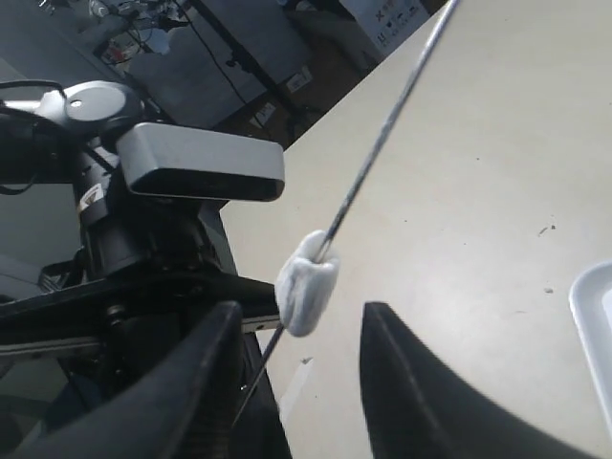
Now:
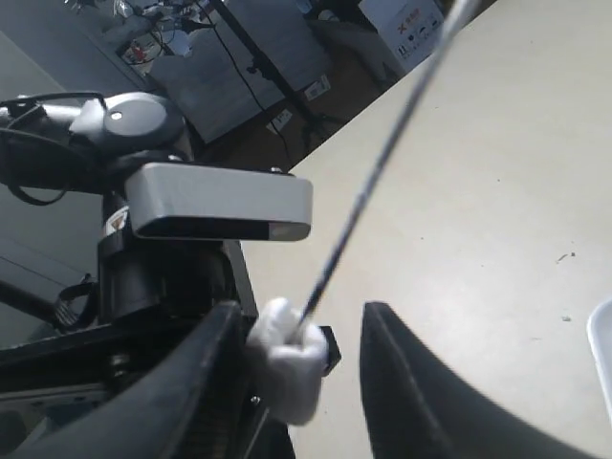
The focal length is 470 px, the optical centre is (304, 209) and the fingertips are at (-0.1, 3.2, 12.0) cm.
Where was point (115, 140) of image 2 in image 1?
[79, 124]
